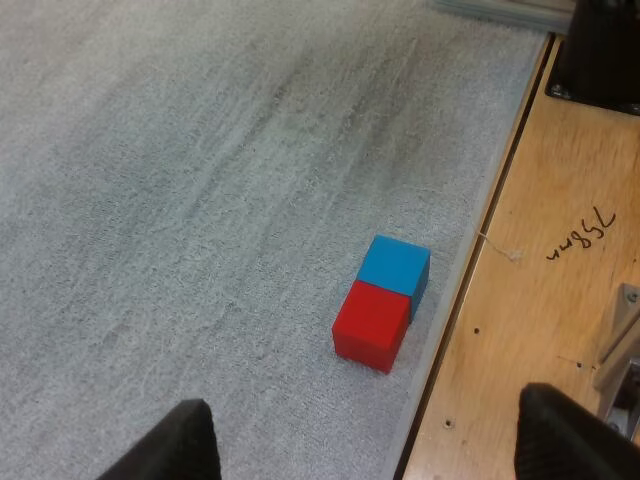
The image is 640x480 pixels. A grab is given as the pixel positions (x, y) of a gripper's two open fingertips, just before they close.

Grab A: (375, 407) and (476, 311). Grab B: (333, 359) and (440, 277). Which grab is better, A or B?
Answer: B

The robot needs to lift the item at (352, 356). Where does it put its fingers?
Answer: [[340, 294], [426, 326]]

